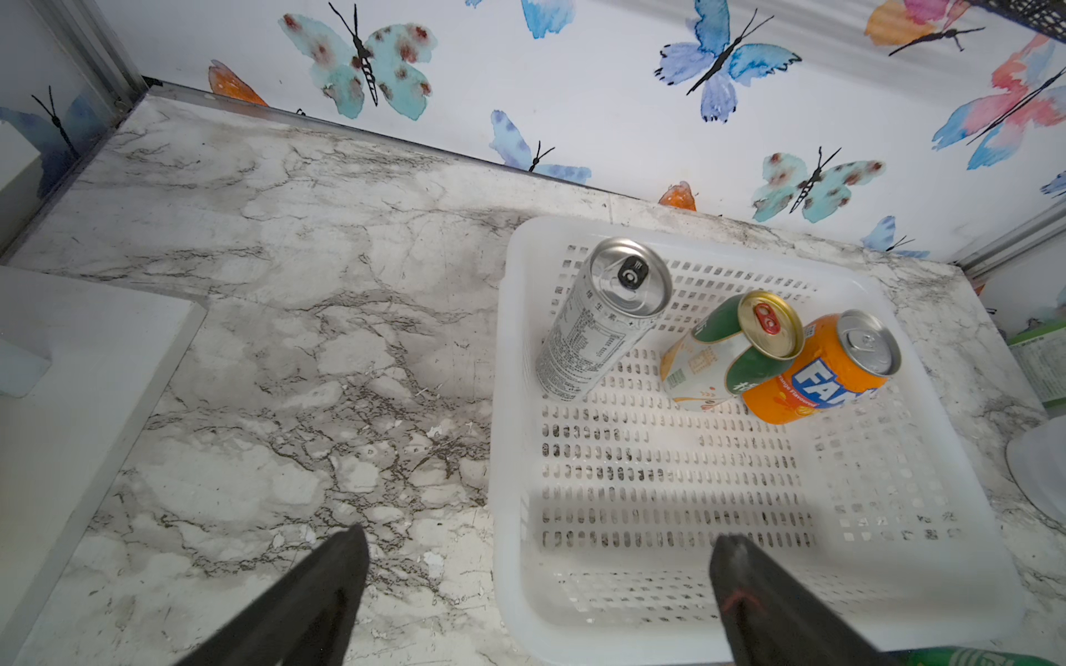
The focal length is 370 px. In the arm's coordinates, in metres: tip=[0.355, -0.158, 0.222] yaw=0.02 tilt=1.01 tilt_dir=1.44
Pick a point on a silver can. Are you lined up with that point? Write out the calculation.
Silver can: at (612, 308)
Going straight down, the gripper lands at: (489, 561)
Error right in the image: about 0.056 m
Error up in the image: about 0.115 m
Image right, in the arm's axes = (cos(yaw), sin(yaw)) = (cos(0.02), sin(0.02)) = (1.000, 0.020)
Image up, in the arm's axes = (-sin(yaw), cos(yaw)) = (-0.020, 1.000)
Move = error right * image right + error up * image up = 0.056 * (1.000, 0.020) + 0.115 * (-0.020, 1.000) = (0.054, 0.116) m
Goal = tip + move = (0.355, -0.158) + (0.054, 0.116) = (0.409, -0.042) m
Distance to move = sqrt(0.054^2 + 0.116^2) = 0.128 m
Lined up (within 0.02 m)? 0.128 >= 0.02, so no
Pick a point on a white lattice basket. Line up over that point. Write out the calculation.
White lattice basket: at (619, 477)
Going straight down, the gripper lands at: (489, 561)
Error right in the image: about 0.120 m
Error up in the image: about 0.061 m
Image right, in the arm's axes = (cos(yaw), sin(yaw)) = (cos(0.02), sin(0.02)) = (1.000, 0.020)
Image up, in the arm's axes = (-sin(yaw), cos(yaw)) = (-0.020, 1.000)
Move = error right * image right + error up * image up = 0.120 * (1.000, 0.020) + 0.061 * (-0.020, 1.000) = (0.119, 0.063) m
Goal = tip + move = (0.355, -0.158) + (0.119, 0.063) = (0.474, -0.095) m
Distance to move = sqrt(0.119^2 + 0.063^2) = 0.135 m
Lined up before the move (within 0.02 m)? 0.135 >= 0.02, so no
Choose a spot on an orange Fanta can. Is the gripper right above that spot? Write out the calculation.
Orange Fanta can: at (845, 364)
Going straight down, the gripper lands at: (489, 561)
Error right in the image: about 0.253 m
Error up in the image: about 0.118 m
Image right, in the arm's axes = (cos(yaw), sin(yaw)) = (cos(0.02), sin(0.02)) = (1.000, 0.020)
Image up, in the arm's axes = (-sin(yaw), cos(yaw)) = (-0.020, 1.000)
Move = error right * image right + error up * image up = 0.253 * (1.000, 0.020) + 0.118 * (-0.020, 1.000) = (0.251, 0.123) m
Goal = tip + move = (0.355, -0.158) + (0.251, 0.123) = (0.606, -0.035) m
Distance to move = sqrt(0.251^2 + 0.123^2) = 0.280 m
Lined up (within 0.02 m)? 0.280 >= 0.02, so no
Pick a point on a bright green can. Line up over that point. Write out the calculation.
Bright green can: at (745, 343)
Going straight down, the gripper lands at: (489, 561)
Error right in the image: about 0.172 m
Error up in the image: about 0.126 m
Image right, in the arm's axes = (cos(yaw), sin(yaw)) = (cos(0.02), sin(0.02)) = (1.000, 0.020)
Image up, in the arm's axes = (-sin(yaw), cos(yaw)) = (-0.020, 1.000)
Move = error right * image right + error up * image up = 0.172 * (1.000, 0.020) + 0.126 * (-0.020, 1.000) = (0.169, 0.129) m
Goal = tip + move = (0.355, -0.158) + (0.169, 0.129) = (0.524, -0.029) m
Distance to move = sqrt(0.169^2 + 0.129^2) = 0.213 m
Lined up before the move (within 0.02 m)? 0.213 >= 0.02, so no
